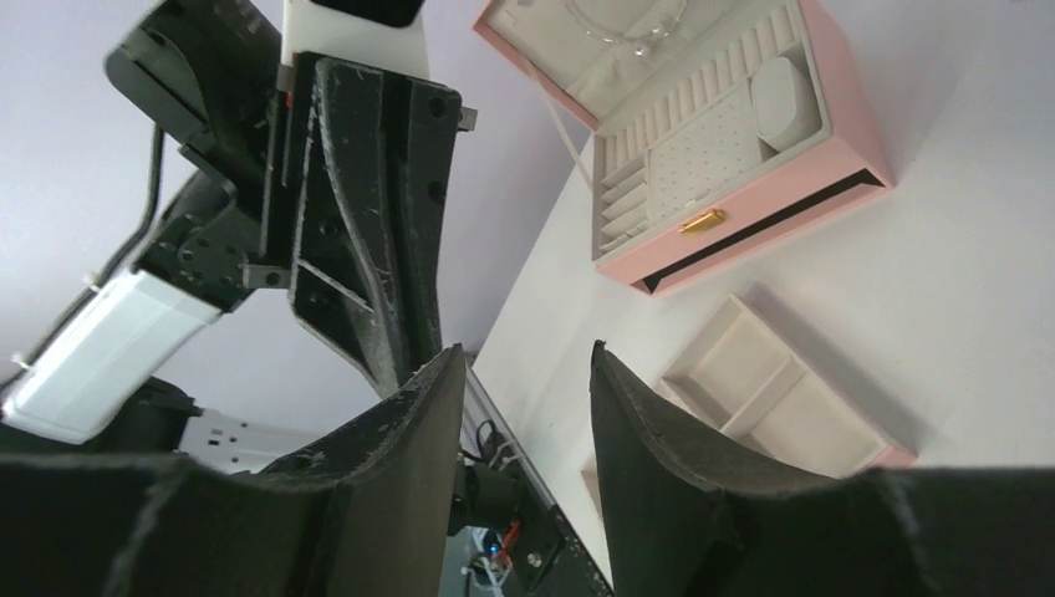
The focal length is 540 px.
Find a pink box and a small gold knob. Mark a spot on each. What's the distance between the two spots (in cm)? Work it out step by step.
Pink box: pixel (708, 185), depth ≈ 41.8 cm
Small gold knob: pixel (704, 223), depth ≈ 42.1 cm
Difference across the image ≈ 2.9 cm
Depth difference = 42.1 - 41.8 = 0.3 cm
Total distance = sqrt(difference across the image^2 + depth difference^2) = sqrt(2.9^2 + 0.3^2) = 2.9 cm
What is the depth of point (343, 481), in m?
0.06
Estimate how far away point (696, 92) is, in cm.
48.3
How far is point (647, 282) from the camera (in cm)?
53.0
